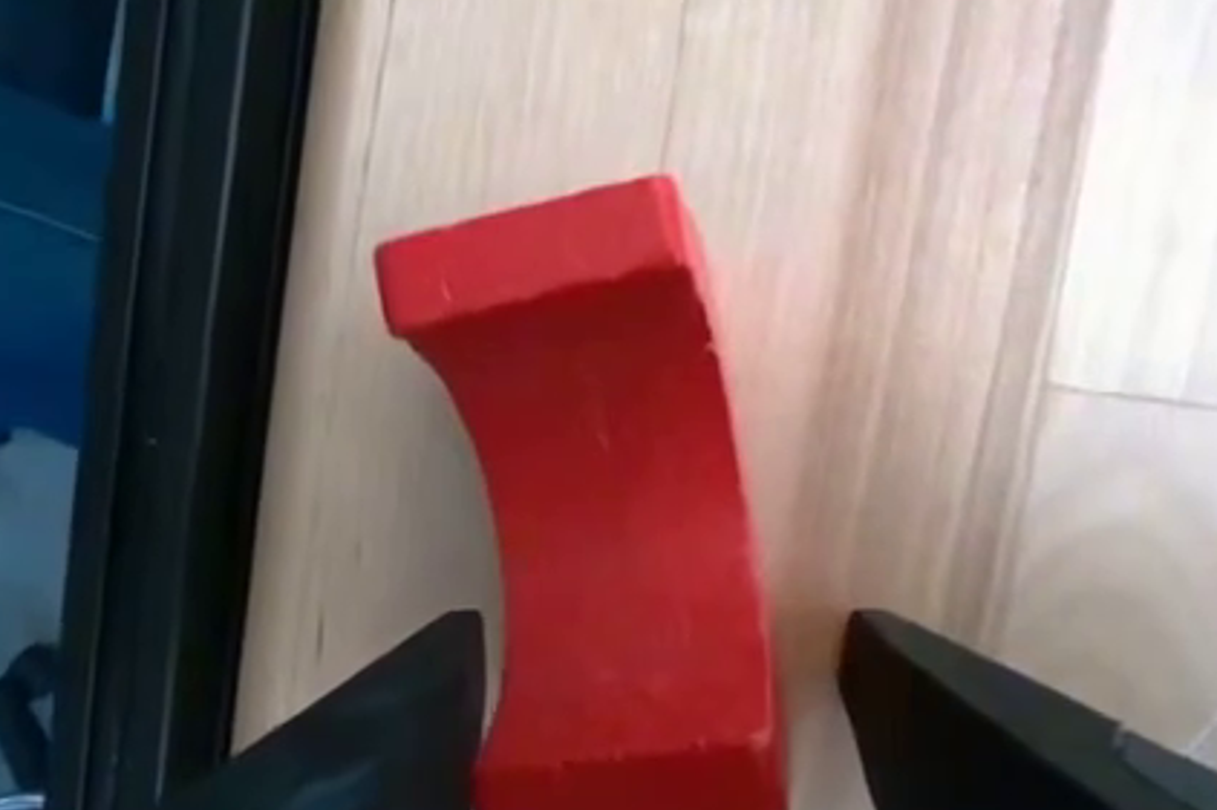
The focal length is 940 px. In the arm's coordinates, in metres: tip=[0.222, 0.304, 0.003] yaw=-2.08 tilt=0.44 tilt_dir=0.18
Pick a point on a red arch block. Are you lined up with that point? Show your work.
Red arch block: at (601, 497)
Where the gripper would land: (675, 656)
Offset right in the picture: about -0.004 m
Offset up in the picture: about 0.020 m
Picture right, in the arm's axes = (cos(yaw), sin(yaw)) = (cos(-2.08), sin(-2.08)) = (-0.487, -0.873)
Picture up, in the arm's axes = (-sin(yaw), cos(yaw)) = (0.873, -0.487)
Move = offset right * picture right + offset up * picture up = -0.004 * (-0.487, -0.873) + 0.020 * (0.873, -0.487) = (0.019, -0.006) m
Target = tip + move = (0.222, 0.304) + (0.019, -0.006) = (0.241, 0.298) m
Distance to move = sqrt(0.019^2 + (-0.006)^2) = 0.01992 m
Lined up (within 0.02 m)? 0.01992 < 0.02, so yes
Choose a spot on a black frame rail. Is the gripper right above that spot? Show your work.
Black frame rail: at (197, 410)
Where the gripper would land: (675, 656)
Offset right in the picture: about -0.062 m
Offset up in the picture: about 0.029 m
Picture right, in the arm's axes = (cos(yaw), sin(yaw)) = (cos(-2.08), sin(-2.08)) = (-0.487, -0.873)
Picture up, in the arm's axes = (-sin(yaw), cos(yaw)) = (0.873, -0.487)
Move = offset right * picture right + offset up * picture up = -0.062 * (-0.487, -0.873) + 0.029 * (0.873, -0.487) = (0.056, 0.040) m
Target = tip + move = (0.222, 0.304) + (0.056, 0.040) = (0.278, 0.344) m
Distance to move = sqrt(0.056^2 + 0.040^2) = 0.069 m
Lined up (within 0.02 m)? 0.069 >= 0.02, so no
